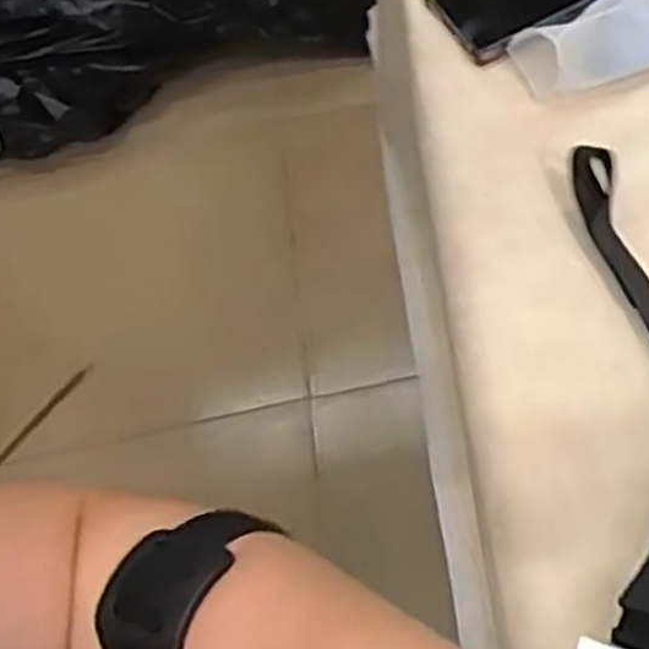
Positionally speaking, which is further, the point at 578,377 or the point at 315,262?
the point at 315,262

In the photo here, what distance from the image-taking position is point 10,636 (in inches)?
12.42

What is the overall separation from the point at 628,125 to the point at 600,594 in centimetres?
26.2

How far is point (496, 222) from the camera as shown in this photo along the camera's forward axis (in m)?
0.520

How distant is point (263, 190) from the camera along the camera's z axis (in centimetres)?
158.5

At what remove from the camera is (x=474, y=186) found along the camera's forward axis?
1.754 feet

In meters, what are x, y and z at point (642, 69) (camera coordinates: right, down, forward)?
(0.188, -0.150, 0.532)

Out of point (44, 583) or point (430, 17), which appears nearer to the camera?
point (44, 583)

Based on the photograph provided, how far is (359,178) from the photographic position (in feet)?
5.107

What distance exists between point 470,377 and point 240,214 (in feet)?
3.729

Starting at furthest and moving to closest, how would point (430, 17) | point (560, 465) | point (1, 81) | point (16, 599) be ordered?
point (1, 81) > point (430, 17) > point (560, 465) > point (16, 599)

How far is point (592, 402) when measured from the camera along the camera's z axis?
0.460 metres

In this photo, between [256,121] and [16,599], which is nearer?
[16,599]

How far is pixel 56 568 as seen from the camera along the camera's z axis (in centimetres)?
32.3

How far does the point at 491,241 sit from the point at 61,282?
116.1 centimetres

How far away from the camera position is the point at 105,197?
5.196 ft

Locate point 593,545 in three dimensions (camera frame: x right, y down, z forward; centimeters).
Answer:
(11.8, 9.7, 42.3)

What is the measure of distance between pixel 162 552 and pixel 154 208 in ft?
4.287

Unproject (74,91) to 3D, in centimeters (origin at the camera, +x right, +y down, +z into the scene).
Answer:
(-36.7, -34.6, 144.1)

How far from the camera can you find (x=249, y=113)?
1578mm

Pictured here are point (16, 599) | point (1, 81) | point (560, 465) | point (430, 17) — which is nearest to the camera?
point (16, 599)

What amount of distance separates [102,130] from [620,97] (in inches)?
44.04

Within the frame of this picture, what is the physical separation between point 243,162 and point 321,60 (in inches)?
8.33
